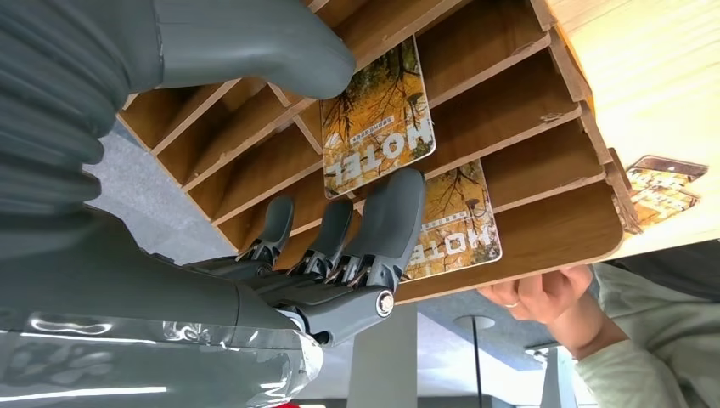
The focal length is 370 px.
range delta the spot at pixel [183, 173] minus the rack @ [543, 111]	8.0 cm
distance between the rack @ [543, 111] and the spot at pixel [183, 173]	18.6 cm
the yellow hotel card @ [378, 118] camera depth	14.6 cm
